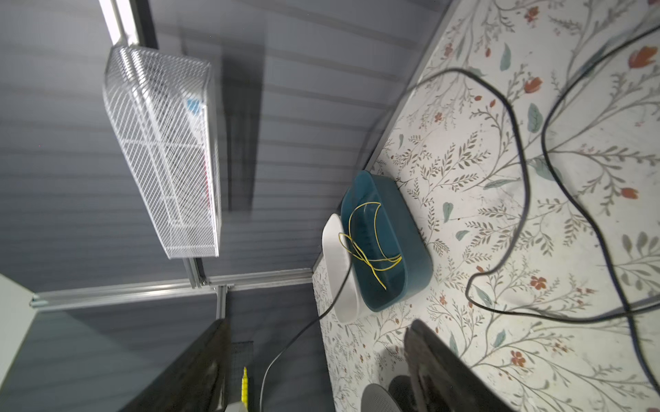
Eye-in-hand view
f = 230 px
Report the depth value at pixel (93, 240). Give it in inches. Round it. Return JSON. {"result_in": 24}
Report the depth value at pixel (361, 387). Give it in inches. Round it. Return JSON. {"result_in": 24}
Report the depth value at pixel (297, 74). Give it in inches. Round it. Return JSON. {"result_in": 16}
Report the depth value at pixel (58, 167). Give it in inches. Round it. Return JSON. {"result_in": 17}
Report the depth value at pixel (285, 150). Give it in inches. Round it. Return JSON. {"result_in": 21}
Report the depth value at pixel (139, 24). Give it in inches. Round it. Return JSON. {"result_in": 12}
